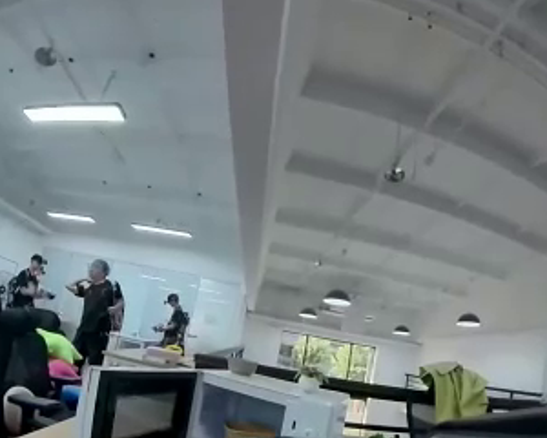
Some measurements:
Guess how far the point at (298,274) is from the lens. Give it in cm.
It's 622.8 cm away.
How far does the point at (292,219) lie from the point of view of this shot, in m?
The camera is 5.049 m from the point at (292,219).
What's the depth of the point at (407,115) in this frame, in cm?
284.5 cm.
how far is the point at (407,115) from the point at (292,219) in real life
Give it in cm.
Roughly 270.1 cm in a straight line.
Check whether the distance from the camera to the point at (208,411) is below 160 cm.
Yes
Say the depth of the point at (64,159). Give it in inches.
Roughly 172.8 in.
